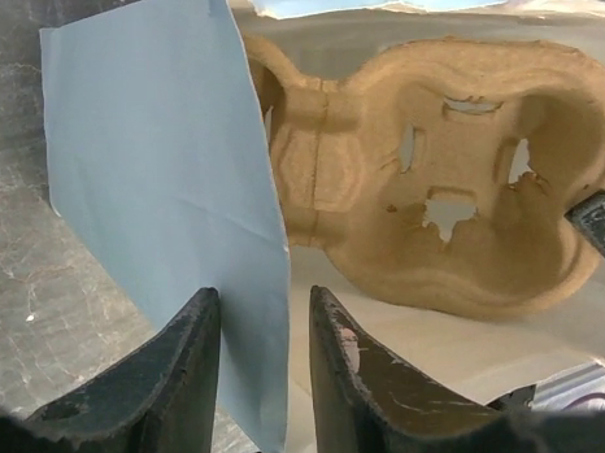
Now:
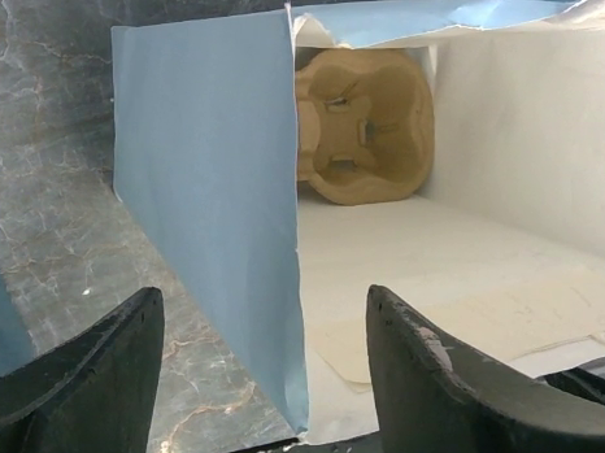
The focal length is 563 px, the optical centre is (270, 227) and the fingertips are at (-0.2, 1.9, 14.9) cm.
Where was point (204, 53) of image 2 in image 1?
[132, 43]
